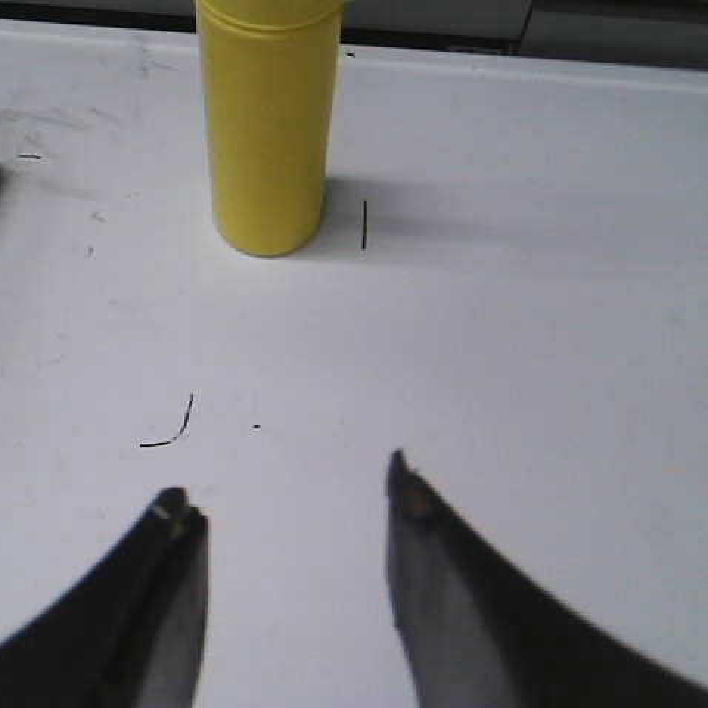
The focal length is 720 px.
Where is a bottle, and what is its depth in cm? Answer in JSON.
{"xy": [266, 50], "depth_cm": 28.7}
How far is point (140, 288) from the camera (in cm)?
39.8
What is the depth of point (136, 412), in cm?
35.8
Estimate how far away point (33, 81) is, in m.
0.49
